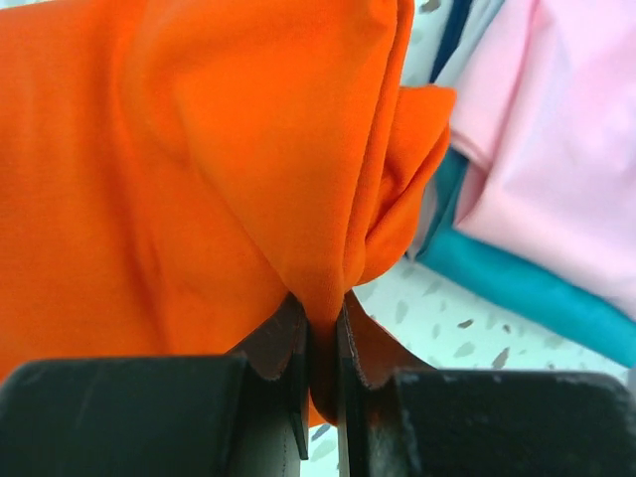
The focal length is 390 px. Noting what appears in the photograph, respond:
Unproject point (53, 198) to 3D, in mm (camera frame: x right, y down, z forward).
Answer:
(-101, -17, 143)

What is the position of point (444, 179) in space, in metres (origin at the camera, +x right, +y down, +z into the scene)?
(0.070, -0.038, 0.229)

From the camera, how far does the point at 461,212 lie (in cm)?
20.2

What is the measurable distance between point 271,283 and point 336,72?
7.2 centimetres

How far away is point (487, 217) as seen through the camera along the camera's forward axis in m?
0.20

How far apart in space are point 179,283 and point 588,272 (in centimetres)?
21.7

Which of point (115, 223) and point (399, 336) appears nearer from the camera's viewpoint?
point (115, 223)

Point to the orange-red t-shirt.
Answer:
[200, 149]

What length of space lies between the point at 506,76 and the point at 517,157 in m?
0.04

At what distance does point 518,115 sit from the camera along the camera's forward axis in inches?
7.90

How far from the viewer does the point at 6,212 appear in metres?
0.14

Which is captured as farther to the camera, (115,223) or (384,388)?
(115,223)

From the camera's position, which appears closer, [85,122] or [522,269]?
[85,122]

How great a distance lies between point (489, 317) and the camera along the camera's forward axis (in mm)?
319

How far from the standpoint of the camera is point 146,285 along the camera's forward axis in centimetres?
15.0

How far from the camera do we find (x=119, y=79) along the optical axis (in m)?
0.14

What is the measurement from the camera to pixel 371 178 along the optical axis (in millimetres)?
126

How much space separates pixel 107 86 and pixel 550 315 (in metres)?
0.27
